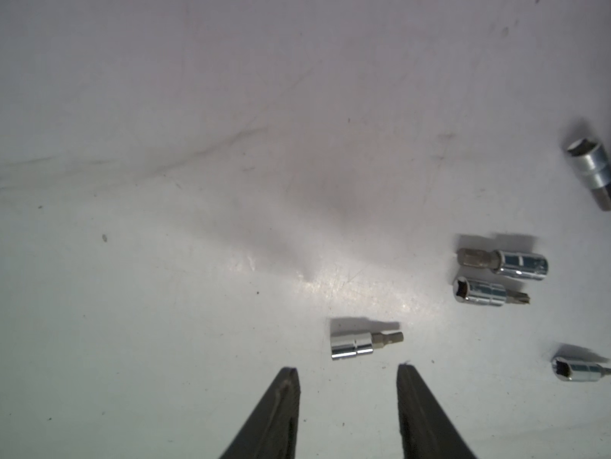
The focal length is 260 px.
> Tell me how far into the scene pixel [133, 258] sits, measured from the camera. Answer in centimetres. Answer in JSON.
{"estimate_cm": 12.2}
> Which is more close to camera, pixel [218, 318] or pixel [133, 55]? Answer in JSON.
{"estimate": "pixel [133, 55]"}
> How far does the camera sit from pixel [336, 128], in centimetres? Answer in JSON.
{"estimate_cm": 9.5}
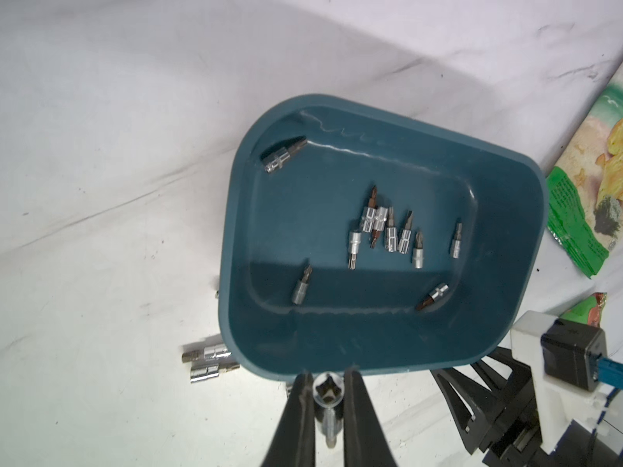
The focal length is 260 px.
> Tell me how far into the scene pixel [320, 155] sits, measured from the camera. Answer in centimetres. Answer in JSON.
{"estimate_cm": 20.7}
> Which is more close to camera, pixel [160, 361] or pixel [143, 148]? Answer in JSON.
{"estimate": "pixel [143, 148]"}
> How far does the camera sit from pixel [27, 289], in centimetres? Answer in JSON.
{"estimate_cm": 17.5}
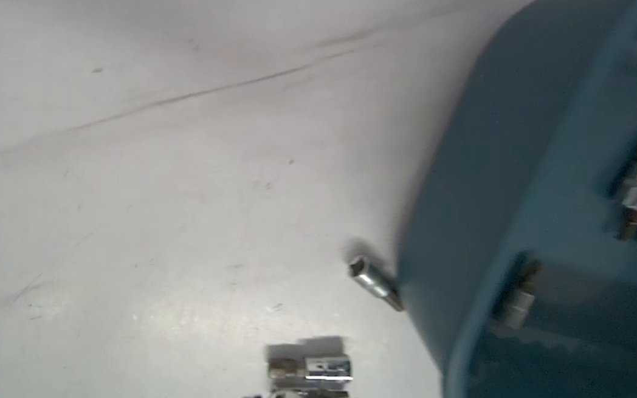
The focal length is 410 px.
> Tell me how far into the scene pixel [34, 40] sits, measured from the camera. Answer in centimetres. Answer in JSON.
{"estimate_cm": 11.6}
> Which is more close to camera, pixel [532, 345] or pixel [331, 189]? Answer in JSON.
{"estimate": "pixel [331, 189]"}
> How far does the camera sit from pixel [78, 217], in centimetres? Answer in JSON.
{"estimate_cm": 14.0}
